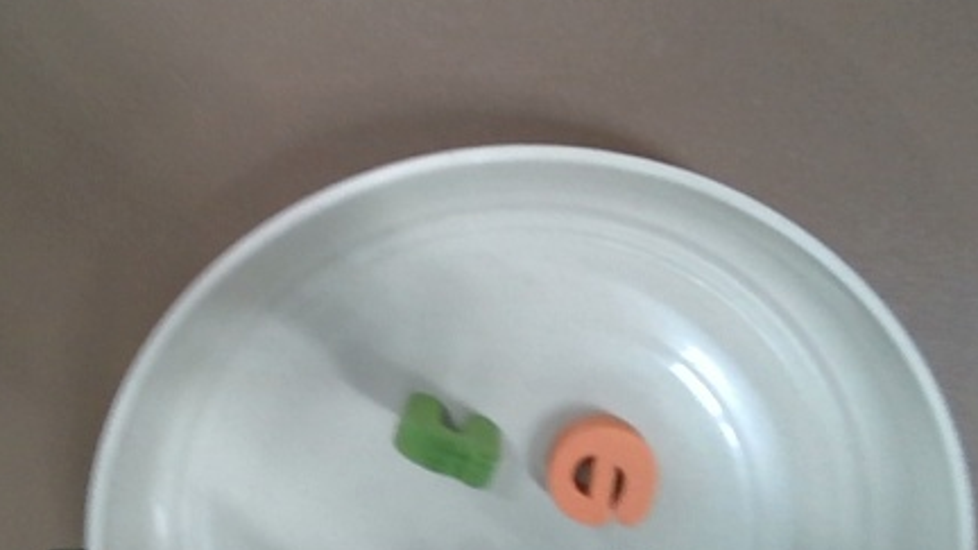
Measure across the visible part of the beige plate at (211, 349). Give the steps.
Actual size ~ 19.0 cm
Edge pixels: (93, 473), (965, 473)
Size in the image = 965 - 93 = 872 px
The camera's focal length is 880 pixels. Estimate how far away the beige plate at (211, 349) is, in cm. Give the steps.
Distance = focal length * actual size / size in the image = 880 * 19.0 / 872 = 19.2 cm
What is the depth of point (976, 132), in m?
0.199
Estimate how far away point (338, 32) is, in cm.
20.1
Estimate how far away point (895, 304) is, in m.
0.207
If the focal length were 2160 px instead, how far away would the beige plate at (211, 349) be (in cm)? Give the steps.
Distance = focal length * actual size / size in the image = 2160 * 19.0 / 872 = 47.1 cm
